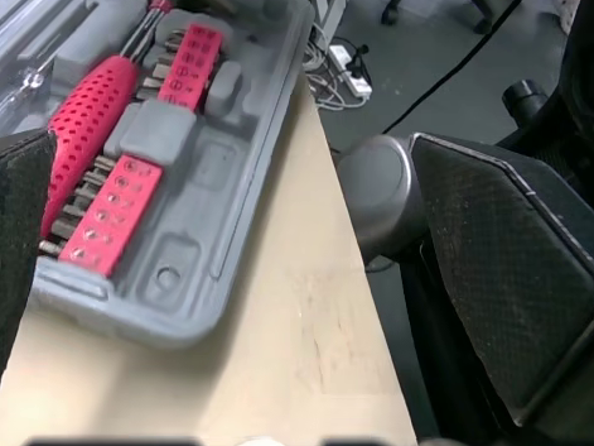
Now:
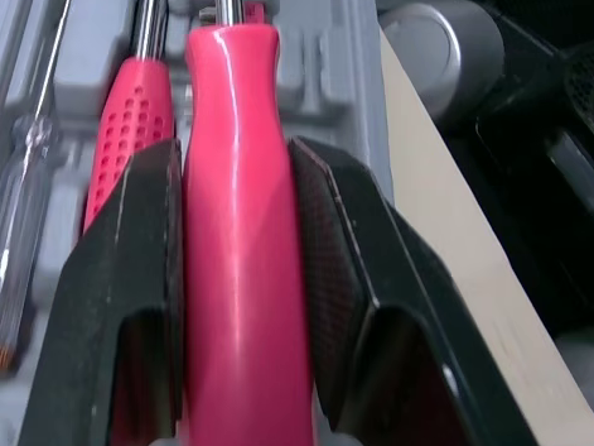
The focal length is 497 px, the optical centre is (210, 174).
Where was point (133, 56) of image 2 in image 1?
[116, 55]
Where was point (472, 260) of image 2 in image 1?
[335, 261]
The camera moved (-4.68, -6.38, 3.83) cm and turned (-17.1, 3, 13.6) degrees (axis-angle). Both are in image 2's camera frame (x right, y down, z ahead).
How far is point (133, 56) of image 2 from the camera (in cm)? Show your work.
Same point in image 1: (116, 55)
Lens distortion: small
Corrected for the turn = (116, 55) rotated by (17.1, -3, -13.6) degrees = (28, -87)
Parallax in y = -87 - 56 = -143 px
Pixels from centre = -87 - 174 = -261 px
Depth = (focal length * move down - pixels from centre * move ahead) / parallax = (497 * (-6.38) - (-261) * 3.83) / (-143) = (-3170.86 - (-999.63)) / (-143) = -2171.23 / (-143) = 15.2 cm
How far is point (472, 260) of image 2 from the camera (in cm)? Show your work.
Same point in image 1: (335, 261)
Lens distortion: small
Corrected for the turn = (335, 261) rotated by (17.1, -3, -13.6) degrees = (307, 84)
Parallax in y = 84 - 260 = -176 px
Pixels from centre = 84 - 174 = -90 px
Depth = (focal length * move down - pixels from centre * move ahead) / parallax = (497 * (-6.38) - (-90) * 3.83) / (-176) = (-3170.86 - (-344.7)) / (-176) = -2826.16 / (-176) = 16.1 cm
